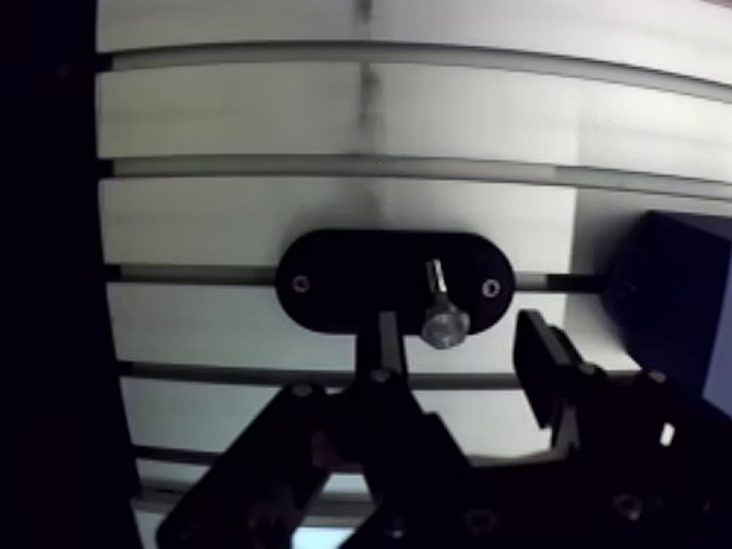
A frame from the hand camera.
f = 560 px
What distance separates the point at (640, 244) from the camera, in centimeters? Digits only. 24.2
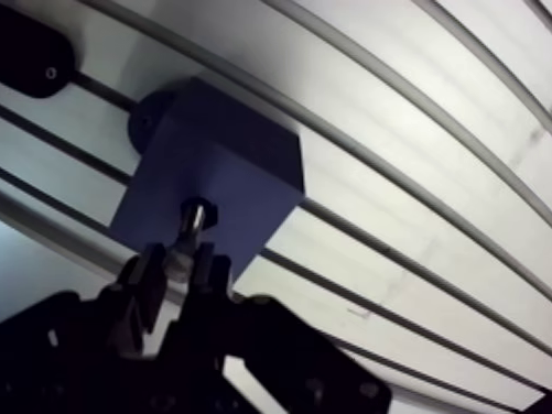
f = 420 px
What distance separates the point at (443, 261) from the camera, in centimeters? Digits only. 30.7
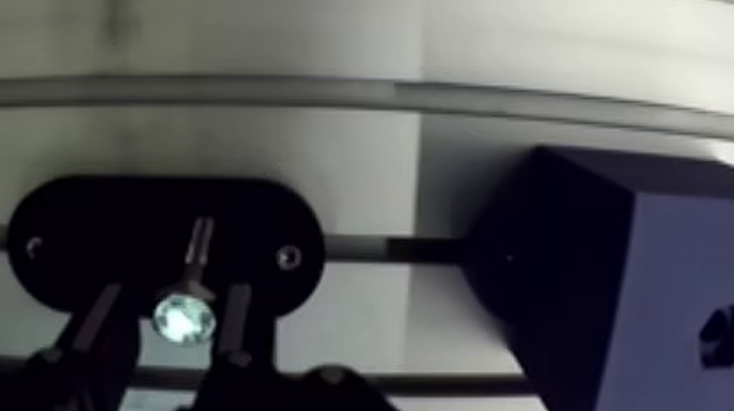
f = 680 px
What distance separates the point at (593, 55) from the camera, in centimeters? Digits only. 21.3
